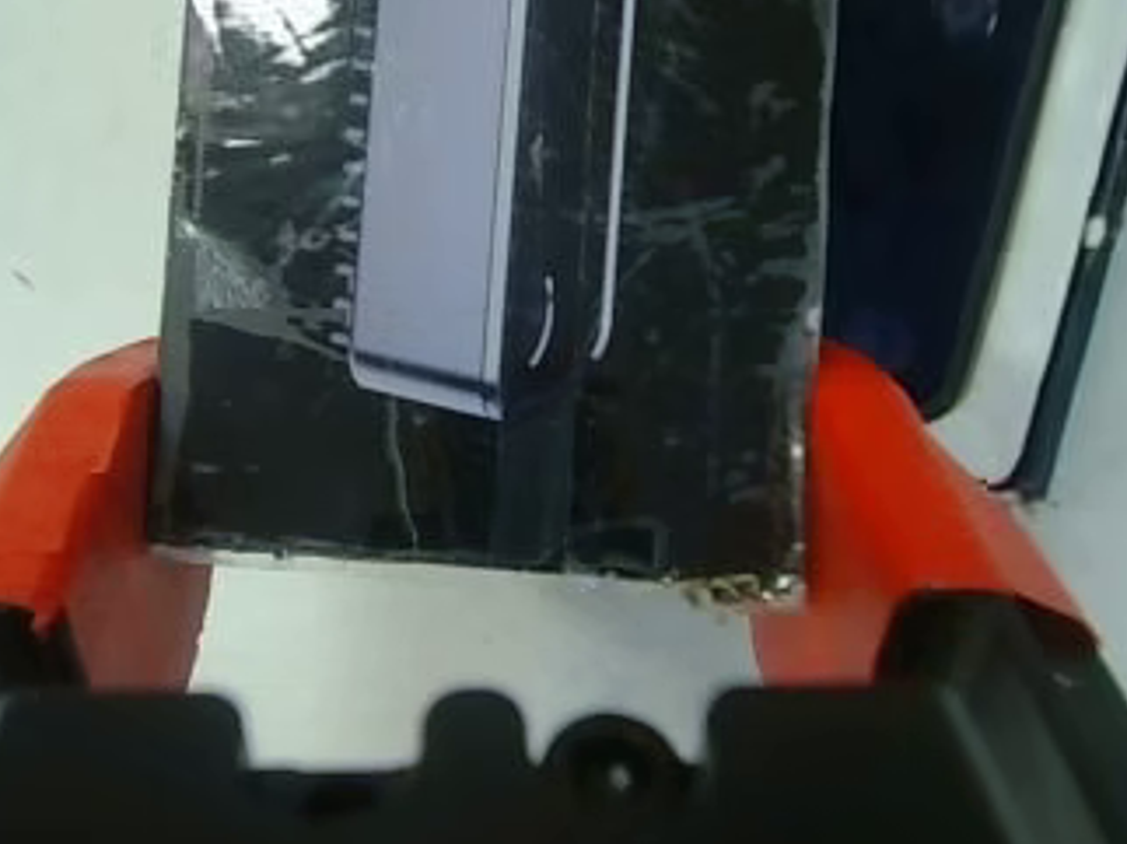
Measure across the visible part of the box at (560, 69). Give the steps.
True size ≈ 5.9 cm
Opposite edges: (188, 42), (823, 89)
Size in the image = √((823 − 188)² + (89 − 42)²) = 637 px
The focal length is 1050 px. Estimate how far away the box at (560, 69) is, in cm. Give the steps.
Distance from the camera = focal length × true size / size in the image = 1050 × 5.9 / 637 = 9.7 cm
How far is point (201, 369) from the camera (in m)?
0.10
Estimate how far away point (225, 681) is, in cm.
15.3
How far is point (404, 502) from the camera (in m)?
0.10
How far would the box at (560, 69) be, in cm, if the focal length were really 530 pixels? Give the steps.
Distance from the camera = focal length × true size / size in the image = 530 × 5.9 / 637 = 4.9 cm
